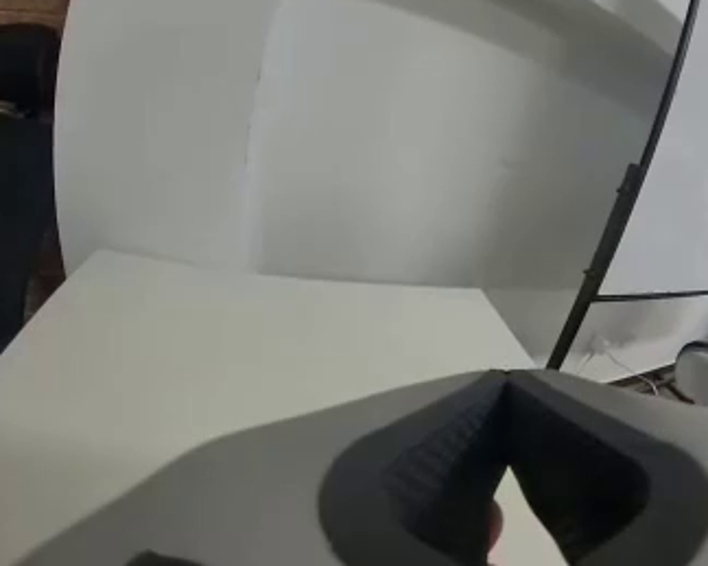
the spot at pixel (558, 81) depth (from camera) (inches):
24.6
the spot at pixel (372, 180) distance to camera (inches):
30.0
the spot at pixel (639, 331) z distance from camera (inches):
44.8
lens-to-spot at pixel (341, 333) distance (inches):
22.3
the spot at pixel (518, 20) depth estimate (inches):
21.6
